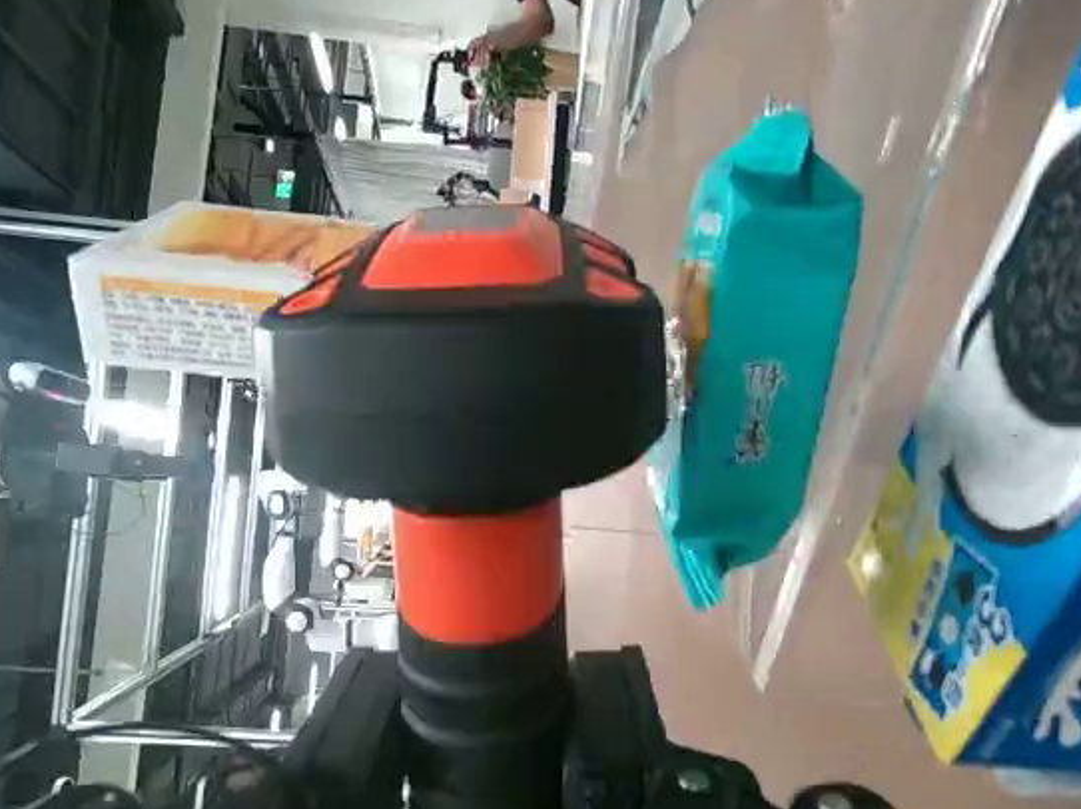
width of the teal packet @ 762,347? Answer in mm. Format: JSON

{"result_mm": 37}

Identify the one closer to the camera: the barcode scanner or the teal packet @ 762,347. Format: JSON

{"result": "barcode scanner"}

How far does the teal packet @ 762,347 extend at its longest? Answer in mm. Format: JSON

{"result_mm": 121}

